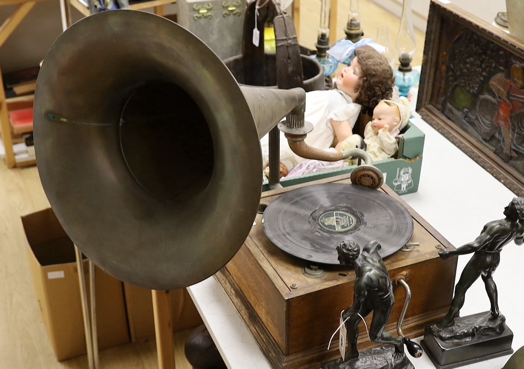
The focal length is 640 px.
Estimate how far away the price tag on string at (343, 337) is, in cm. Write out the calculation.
Edges: (342, 319), (342, 359)
Real span ≈ 7.9 cm
Span in pixels = 359 − 319 = 40 px
Distance = focal length × real span ÷ span in pixels = 640 × 7.9 ÷ 40 = 126.4 cm
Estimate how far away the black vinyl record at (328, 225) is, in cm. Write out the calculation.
Edges: (262, 224), (413, 224)
Real span ≈ 33.4 cm
Span in pixels = 413 − 262 = 151 px
Distance = focal length × real span ÷ span in pixels = 640 × 33.4 ÷ 151 = 141.6 cm
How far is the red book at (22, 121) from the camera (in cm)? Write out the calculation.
Edges: (21, 109), (21, 134)
Real span ≈ 13.4 cm
Span in pixels = 134 − 109 = 25 px
Distance = focal length × real span ÷ span in pixels = 640 × 13.4 ÷ 25 = 343.0 cm
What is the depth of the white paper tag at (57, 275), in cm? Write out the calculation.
Edges: (47, 276), (64, 273)
Real span ≈ 6.0 cm
Span in pixels = √((64 − 47)² + (276 − 273)²) = 17 px
Distance = focal length × real span ÷ span in pixels = 640 × 6.0 ÷ 17 = 225.9 cm
